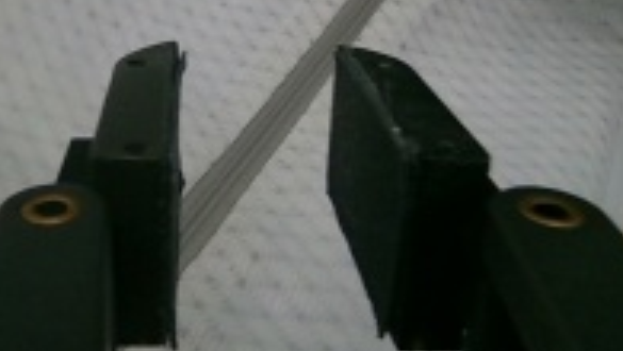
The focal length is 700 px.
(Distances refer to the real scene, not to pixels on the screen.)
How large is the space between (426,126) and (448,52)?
129mm

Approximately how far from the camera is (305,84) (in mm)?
183

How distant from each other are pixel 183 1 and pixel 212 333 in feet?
0.293

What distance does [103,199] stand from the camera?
0.072 meters

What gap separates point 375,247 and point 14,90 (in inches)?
4.06

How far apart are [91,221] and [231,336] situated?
0.085 metres

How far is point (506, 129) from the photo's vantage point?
19.9 centimetres

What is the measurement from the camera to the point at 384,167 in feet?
0.274

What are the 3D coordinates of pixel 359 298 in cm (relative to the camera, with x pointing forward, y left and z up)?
(16.0, -1.0, -2.6)

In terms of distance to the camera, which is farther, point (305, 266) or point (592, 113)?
point (592, 113)

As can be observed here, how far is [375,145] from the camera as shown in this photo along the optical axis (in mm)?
87

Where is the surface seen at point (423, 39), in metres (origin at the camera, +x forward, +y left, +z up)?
(0.206, -0.032, 0.040)

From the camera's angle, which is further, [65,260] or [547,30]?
[547,30]

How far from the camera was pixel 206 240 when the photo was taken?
0.154m

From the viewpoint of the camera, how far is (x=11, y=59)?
6.07 inches

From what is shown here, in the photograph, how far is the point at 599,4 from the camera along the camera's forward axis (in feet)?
0.772

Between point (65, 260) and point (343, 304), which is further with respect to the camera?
point (343, 304)

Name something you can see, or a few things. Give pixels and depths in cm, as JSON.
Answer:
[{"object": "zipper", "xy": [311, 78], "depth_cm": 18.5}]
